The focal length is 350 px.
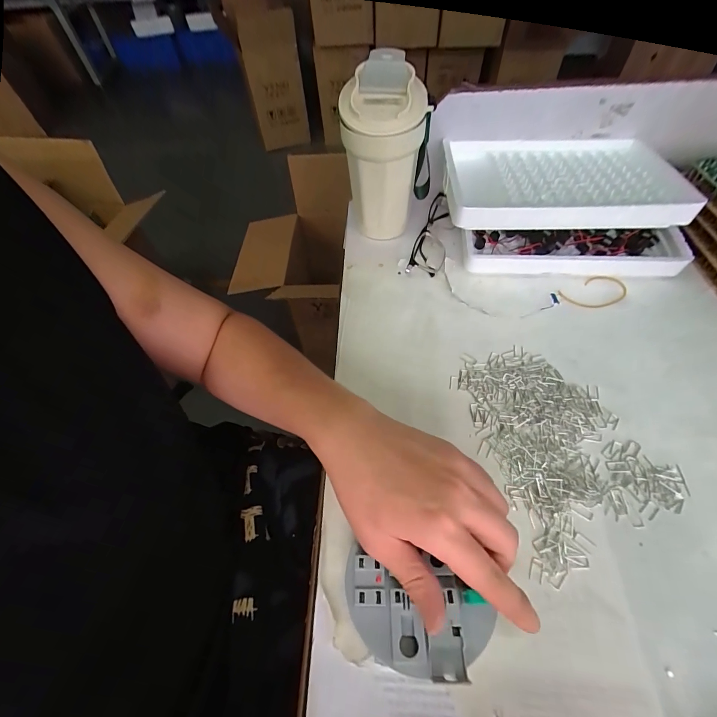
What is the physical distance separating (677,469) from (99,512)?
1.665ft

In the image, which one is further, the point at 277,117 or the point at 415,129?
the point at 277,117

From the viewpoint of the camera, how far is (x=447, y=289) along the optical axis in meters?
0.412

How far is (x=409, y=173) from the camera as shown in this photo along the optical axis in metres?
0.393

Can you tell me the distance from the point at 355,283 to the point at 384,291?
38 mm

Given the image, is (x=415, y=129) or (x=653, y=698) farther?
(x=415, y=129)

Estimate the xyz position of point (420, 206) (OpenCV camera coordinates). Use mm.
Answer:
(90, -223, 512)

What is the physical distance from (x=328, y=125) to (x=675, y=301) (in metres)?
1.785

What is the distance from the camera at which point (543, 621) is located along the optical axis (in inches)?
9.42

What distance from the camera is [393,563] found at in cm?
22.3

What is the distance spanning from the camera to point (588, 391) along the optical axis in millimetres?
328

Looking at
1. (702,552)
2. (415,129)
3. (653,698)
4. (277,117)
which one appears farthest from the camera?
(277,117)

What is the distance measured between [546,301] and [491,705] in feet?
1.166

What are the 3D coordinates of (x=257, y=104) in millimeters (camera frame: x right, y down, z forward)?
(-509, -1284, 1765)

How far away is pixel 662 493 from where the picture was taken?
0.278 meters

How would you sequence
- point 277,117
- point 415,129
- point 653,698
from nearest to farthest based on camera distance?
1. point 653,698
2. point 415,129
3. point 277,117

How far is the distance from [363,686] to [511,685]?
3.71 inches

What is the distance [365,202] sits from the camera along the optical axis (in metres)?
0.420

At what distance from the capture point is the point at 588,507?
10.79 inches

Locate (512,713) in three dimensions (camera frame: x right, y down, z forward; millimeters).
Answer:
(95, 219, 215)

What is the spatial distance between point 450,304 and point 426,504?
0.255 meters

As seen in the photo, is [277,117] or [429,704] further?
[277,117]

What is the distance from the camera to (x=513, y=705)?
217 mm
